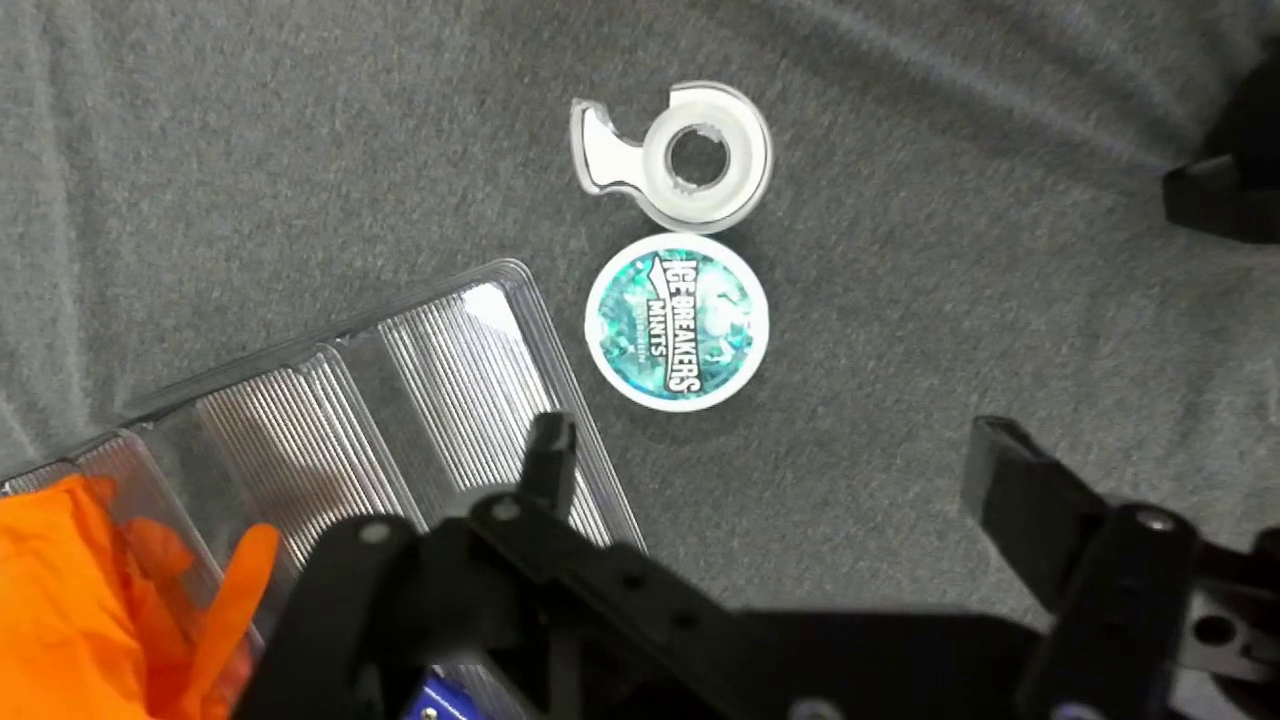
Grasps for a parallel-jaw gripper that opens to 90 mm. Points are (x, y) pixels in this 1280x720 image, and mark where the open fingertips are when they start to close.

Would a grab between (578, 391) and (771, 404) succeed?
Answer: No

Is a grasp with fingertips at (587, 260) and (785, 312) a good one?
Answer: Yes

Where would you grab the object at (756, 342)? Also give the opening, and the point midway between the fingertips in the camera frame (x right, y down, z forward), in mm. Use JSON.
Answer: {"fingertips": [[578, 292], [777, 344]], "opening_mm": 90, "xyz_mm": [16, -20, 321]}

